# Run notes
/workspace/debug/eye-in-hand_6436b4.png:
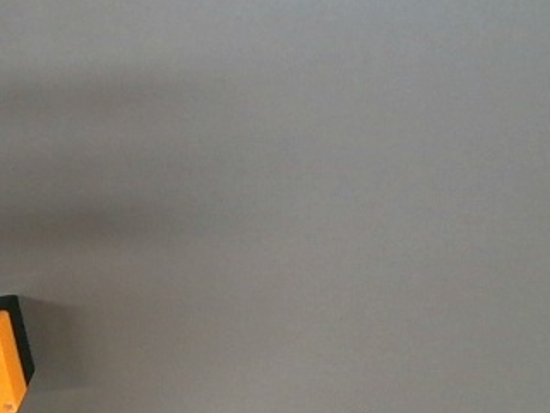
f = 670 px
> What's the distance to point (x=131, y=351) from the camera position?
~57.8 centimetres
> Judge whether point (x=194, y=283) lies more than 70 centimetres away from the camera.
nope
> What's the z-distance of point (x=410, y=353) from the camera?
~60.4 centimetres
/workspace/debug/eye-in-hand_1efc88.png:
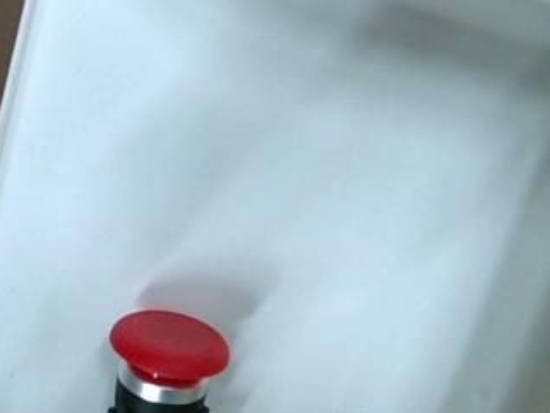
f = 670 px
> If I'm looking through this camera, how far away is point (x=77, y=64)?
~19.8 centimetres
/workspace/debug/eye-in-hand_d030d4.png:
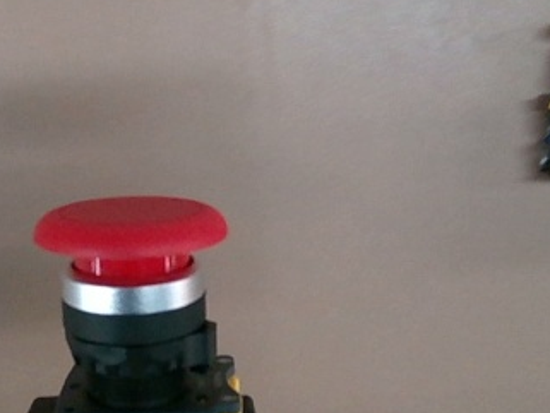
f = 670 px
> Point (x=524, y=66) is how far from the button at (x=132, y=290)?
~27.9 centimetres
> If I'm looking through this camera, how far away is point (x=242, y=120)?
~33.3 centimetres
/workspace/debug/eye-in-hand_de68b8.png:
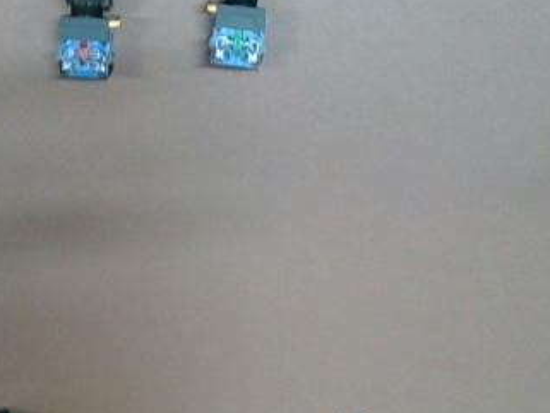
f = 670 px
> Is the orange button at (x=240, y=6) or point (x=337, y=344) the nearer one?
the orange button at (x=240, y=6)
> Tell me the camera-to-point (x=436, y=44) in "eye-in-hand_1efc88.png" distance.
~22.3 centimetres
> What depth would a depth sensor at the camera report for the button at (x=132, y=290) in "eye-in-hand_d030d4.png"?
~12.3 centimetres
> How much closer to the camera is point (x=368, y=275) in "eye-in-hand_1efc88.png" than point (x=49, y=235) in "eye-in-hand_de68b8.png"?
23.2 centimetres
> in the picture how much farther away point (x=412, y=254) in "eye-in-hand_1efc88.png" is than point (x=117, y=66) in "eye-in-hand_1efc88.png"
~3.8 centimetres
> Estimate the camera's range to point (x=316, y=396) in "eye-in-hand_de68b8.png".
~53.5 centimetres
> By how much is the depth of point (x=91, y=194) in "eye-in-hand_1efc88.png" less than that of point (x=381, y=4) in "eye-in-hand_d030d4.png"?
11.9 centimetres
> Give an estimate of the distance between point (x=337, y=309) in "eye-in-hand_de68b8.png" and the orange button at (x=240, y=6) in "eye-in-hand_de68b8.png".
~23.6 centimetres
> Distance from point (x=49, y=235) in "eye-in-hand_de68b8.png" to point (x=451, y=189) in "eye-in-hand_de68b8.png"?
~29.5 centimetres
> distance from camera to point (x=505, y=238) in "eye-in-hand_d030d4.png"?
~36.3 centimetres
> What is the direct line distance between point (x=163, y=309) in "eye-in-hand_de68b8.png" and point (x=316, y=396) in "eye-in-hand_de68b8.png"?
~14.1 centimetres
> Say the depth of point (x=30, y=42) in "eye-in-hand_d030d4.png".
~31.1 centimetres
